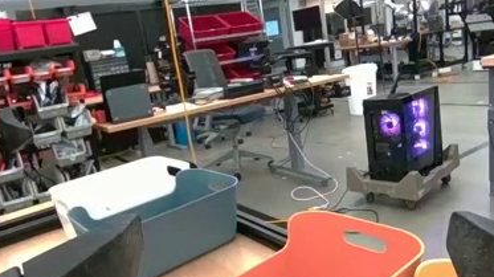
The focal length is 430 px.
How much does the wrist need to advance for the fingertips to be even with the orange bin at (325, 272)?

274 mm

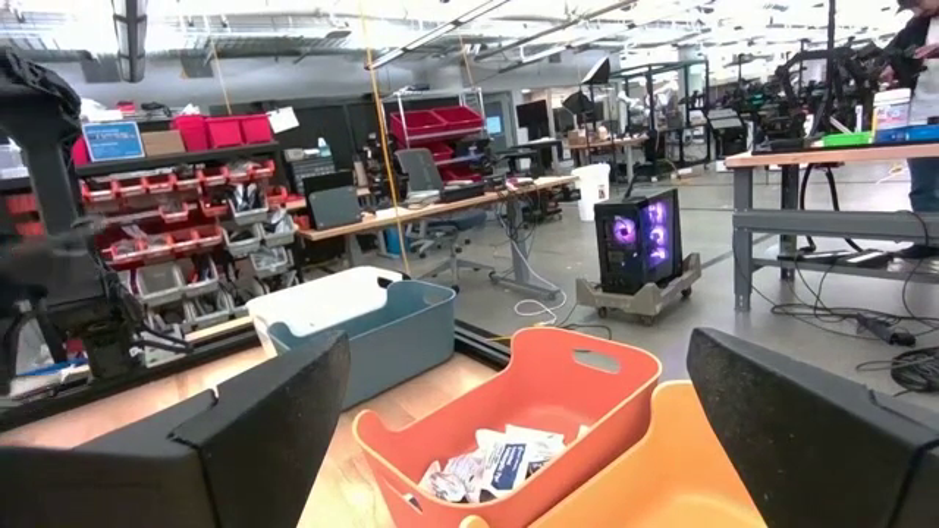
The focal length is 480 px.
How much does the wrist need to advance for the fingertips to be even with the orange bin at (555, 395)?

274 mm

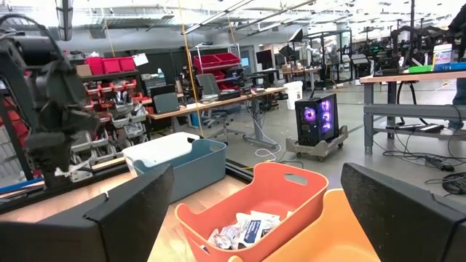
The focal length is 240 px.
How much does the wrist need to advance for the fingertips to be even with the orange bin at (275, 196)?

274 mm

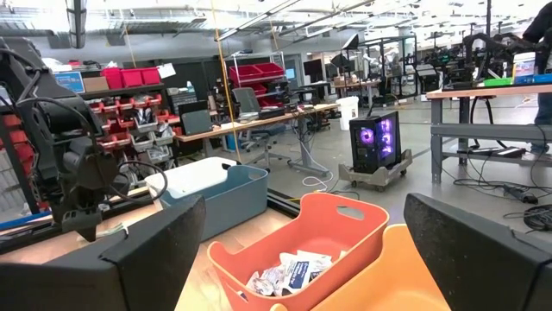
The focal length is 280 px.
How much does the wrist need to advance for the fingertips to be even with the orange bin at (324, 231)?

275 mm

